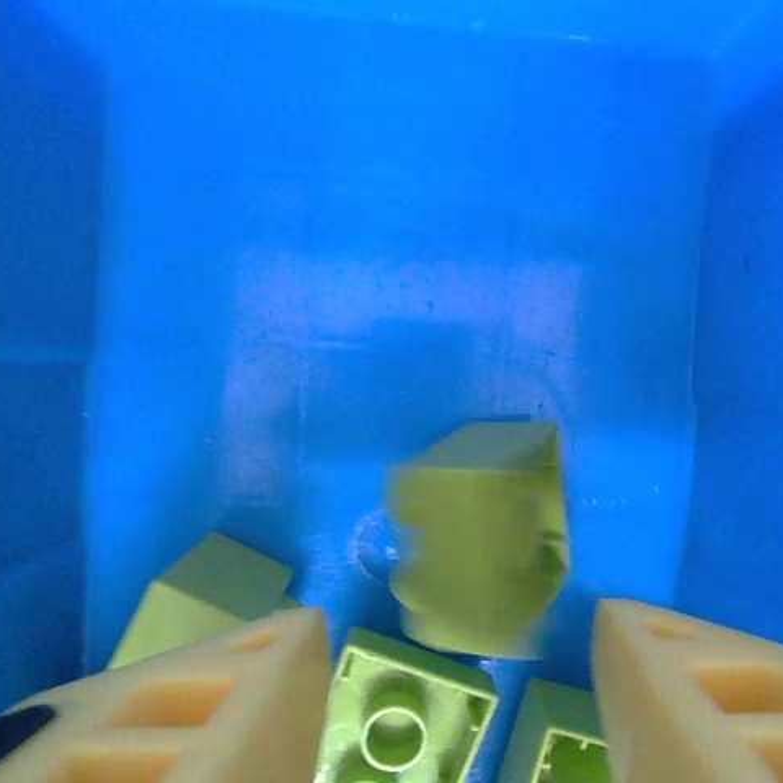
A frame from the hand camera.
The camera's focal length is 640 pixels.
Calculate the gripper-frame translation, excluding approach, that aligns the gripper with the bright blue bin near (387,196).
Jog 15mm left and 52mm up.
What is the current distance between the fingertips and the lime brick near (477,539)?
17mm away.
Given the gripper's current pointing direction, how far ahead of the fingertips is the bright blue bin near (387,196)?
It's 67mm.
